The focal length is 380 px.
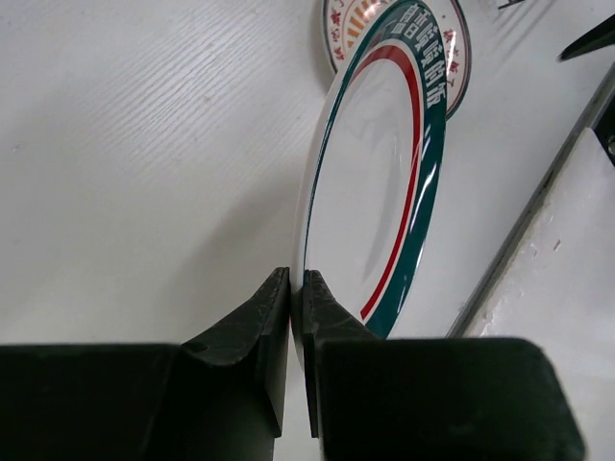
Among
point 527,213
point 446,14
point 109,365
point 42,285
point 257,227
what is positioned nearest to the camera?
point 109,365

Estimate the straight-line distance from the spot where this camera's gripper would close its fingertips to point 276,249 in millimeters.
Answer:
177

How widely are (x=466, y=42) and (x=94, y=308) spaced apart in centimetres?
43.4

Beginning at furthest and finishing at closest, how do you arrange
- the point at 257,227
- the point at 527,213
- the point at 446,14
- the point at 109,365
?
1. the point at 527,213
2. the point at 446,14
3. the point at 257,227
4. the point at 109,365

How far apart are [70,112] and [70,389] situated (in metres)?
0.29

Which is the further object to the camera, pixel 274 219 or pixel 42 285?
pixel 274 219

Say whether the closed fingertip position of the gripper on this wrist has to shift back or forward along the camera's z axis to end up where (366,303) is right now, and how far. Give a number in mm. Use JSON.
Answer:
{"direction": "forward", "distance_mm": 83}

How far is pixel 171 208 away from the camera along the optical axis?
0.29m

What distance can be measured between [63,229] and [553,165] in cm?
55.0

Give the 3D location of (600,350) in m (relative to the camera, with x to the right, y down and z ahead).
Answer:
(0.421, 0.166, 0.540)

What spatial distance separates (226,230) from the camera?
1.008ft

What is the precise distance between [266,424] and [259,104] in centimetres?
28.7

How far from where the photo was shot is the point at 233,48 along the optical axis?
0.31 metres

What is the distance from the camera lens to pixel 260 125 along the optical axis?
1.043 ft

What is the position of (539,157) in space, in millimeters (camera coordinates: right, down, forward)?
(294, -100, 477)

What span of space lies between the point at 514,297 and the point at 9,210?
1.659 ft

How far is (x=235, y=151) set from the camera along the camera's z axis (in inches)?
12.18

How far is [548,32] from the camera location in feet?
1.58

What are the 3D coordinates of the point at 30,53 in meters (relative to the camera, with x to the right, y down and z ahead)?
(-0.188, -0.122, 0.249)

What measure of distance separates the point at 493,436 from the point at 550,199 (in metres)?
0.55

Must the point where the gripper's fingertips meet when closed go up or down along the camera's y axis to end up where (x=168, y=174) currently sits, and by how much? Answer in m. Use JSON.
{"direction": "up", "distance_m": 0.063}

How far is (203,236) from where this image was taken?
0.30m

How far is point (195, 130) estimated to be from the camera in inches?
11.64

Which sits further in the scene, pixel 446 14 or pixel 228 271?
pixel 446 14

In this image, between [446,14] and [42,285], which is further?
[446,14]

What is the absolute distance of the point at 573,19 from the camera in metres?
0.50

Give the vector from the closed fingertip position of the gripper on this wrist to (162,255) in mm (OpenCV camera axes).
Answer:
(-107, -1, 138)
